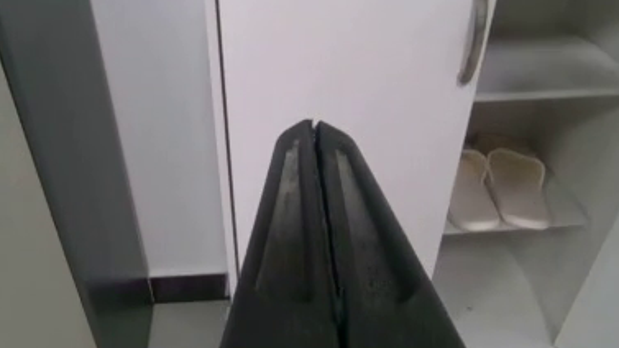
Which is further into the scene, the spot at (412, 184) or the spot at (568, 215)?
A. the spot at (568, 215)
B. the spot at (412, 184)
A
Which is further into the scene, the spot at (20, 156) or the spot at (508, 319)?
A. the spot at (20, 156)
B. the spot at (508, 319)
B
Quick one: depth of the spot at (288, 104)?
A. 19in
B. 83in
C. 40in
A
